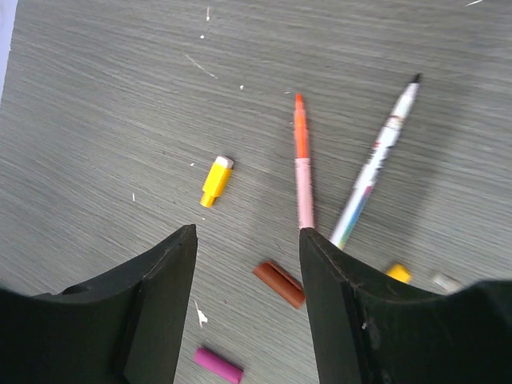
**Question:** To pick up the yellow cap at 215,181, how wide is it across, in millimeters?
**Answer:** About 16 mm.

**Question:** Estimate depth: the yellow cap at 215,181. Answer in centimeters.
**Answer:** I'd estimate 23.8 cm.

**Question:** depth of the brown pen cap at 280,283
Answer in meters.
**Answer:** Depth: 0.223 m.

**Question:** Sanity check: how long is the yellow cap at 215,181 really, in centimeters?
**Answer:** I'd say 4.2 cm.

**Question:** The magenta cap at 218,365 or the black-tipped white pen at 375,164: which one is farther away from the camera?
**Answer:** I'd go with the magenta cap.

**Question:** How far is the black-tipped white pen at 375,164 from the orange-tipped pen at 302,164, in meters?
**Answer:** ~0.047 m

